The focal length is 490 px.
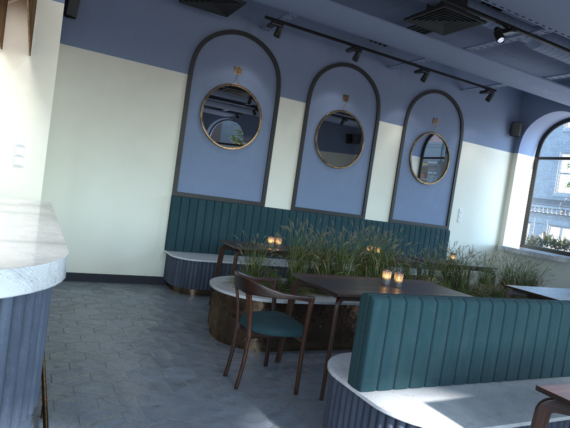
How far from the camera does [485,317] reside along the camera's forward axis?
2.88 m

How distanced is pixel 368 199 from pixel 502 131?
311 centimetres

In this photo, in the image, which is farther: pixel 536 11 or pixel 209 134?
pixel 209 134

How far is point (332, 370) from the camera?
2779mm

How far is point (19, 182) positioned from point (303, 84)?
4.08 metres

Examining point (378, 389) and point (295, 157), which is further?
point (295, 157)

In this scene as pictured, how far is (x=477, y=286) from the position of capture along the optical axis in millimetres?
5756

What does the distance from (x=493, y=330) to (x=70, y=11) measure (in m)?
5.18

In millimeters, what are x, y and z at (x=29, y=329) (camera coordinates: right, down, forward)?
(-879, 398, 1700)

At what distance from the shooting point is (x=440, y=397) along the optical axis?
2612 mm

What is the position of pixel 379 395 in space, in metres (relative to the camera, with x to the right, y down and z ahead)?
(0.48, 0.93, 2.52)

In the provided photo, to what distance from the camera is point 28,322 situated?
1691 millimetres

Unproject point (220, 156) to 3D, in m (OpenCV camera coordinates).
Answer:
(-0.85, -0.75, 6.50)

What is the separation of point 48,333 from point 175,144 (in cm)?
294

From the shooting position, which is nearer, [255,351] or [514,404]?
[514,404]

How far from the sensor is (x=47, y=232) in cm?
208

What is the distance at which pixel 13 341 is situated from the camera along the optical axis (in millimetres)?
1633

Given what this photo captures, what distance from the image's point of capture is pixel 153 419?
2849mm

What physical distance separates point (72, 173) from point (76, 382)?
3.16m

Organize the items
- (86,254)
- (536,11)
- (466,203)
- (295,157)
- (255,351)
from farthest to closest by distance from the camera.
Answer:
1. (466,203)
2. (295,157)
3. (86,254)
4. (536,11)
5. (255,351)

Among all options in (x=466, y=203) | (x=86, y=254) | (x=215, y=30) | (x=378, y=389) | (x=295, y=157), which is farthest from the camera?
(x=466, y=203)

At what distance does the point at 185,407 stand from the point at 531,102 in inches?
324

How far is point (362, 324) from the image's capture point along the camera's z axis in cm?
256
